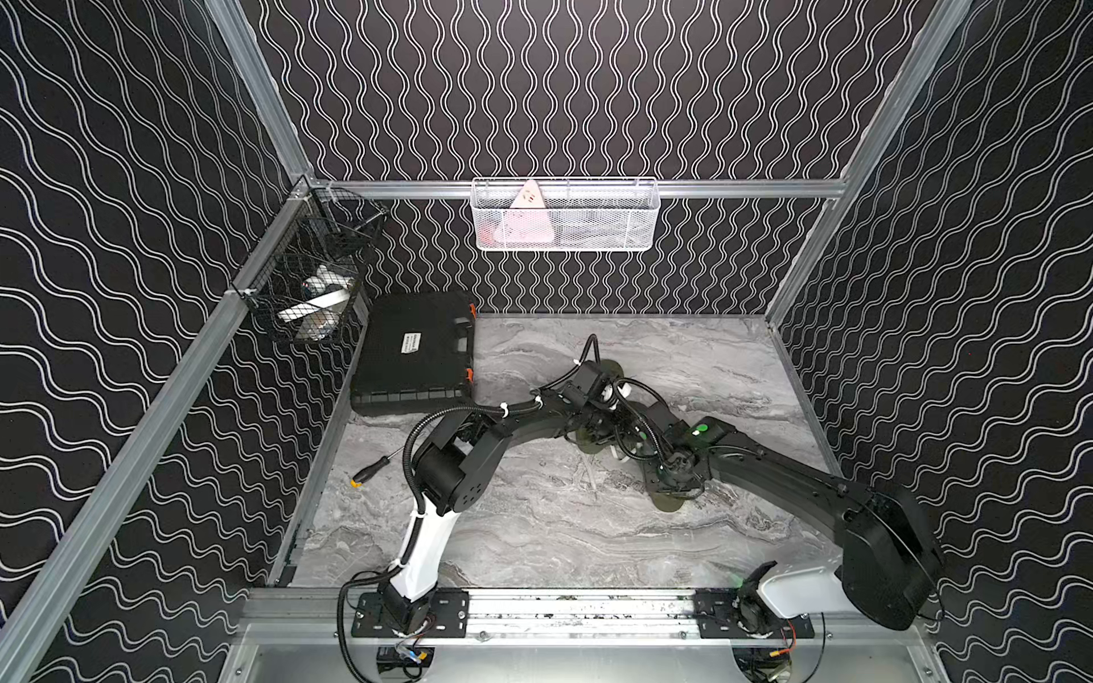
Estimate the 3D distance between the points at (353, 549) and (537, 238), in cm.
73.3
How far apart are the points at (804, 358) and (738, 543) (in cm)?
56.3
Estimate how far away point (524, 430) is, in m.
0.626
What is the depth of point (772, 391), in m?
1.074
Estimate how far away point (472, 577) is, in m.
0.804
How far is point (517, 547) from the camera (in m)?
0.838
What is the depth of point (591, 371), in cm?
78.0
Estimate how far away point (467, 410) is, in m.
0.571
